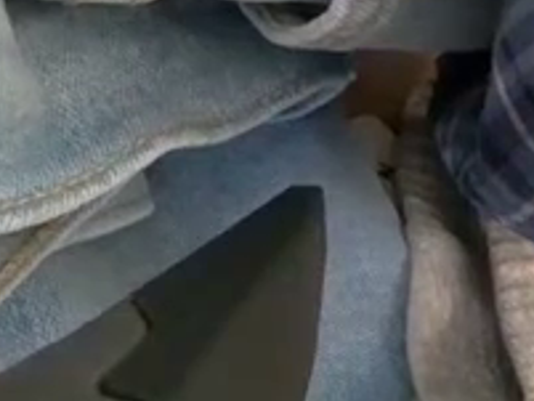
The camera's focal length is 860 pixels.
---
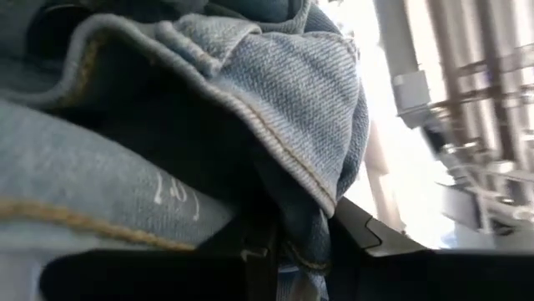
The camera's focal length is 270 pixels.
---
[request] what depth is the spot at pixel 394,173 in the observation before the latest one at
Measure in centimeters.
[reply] ~21.1 cm
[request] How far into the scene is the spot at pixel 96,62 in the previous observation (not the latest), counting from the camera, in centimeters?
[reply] ~13.9 cm
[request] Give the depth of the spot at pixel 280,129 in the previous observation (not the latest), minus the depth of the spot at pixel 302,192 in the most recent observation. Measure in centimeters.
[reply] 11.3 cm
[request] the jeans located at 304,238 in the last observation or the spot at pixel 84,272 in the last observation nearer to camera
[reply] the spot at pixel 84,272 in the last observation
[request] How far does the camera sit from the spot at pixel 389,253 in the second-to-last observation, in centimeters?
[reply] ~18.4 cm
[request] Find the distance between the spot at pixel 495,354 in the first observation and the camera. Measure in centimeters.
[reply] ~16.8 cm
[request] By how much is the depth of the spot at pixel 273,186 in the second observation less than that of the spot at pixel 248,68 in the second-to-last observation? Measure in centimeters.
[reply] 8.5 cm
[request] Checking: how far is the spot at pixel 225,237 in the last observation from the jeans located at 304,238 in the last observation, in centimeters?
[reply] ~2.5 cm
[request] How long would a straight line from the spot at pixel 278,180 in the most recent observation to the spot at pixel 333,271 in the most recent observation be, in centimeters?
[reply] ~2.8 cm
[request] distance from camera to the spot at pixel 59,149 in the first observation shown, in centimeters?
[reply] ~13.7 cm
